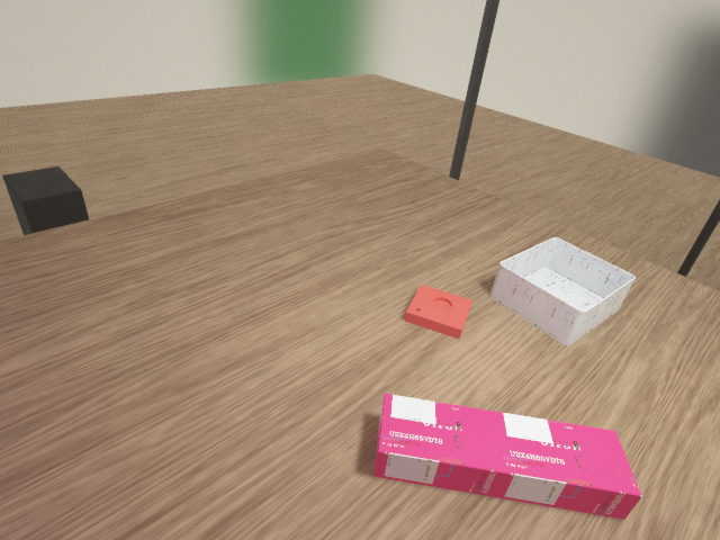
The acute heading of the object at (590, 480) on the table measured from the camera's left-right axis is 7°.
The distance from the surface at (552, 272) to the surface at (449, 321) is 10.7 inches.
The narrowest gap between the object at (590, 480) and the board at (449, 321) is 5.9 inches.
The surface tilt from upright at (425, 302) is 90°.
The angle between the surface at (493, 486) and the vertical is 0°.
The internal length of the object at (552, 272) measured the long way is 6.2 inches.
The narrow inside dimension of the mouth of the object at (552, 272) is 5.3 inches.
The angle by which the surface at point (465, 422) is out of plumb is 90°.
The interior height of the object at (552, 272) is 2.3 inches.
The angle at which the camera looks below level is 34°.
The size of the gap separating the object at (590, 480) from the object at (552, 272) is 6.8 inches.
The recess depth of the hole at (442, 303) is 0.2 inches.
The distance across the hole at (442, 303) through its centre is 1.1 inches.
